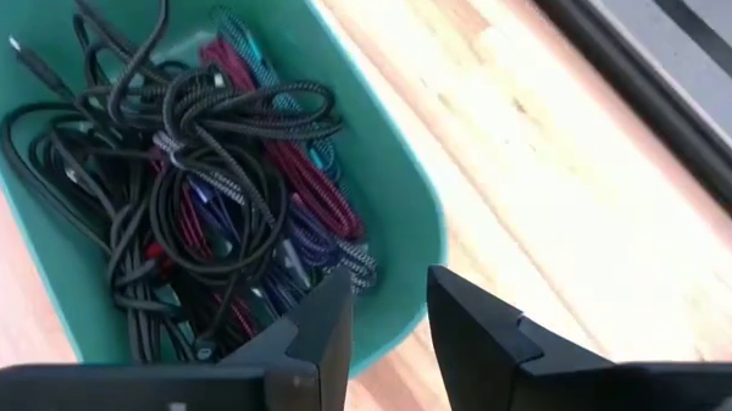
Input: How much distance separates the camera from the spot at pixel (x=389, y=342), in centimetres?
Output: 14.8 cm.
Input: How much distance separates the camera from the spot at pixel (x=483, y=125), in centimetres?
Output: 29.3 cm.
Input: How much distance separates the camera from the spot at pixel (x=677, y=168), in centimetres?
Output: 28.7 cm.
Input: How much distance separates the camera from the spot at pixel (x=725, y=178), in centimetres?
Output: 27.6 cm.
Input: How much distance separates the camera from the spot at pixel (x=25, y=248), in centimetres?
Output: 27.2 cm.
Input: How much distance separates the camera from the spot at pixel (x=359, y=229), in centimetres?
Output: 24.8 cm.
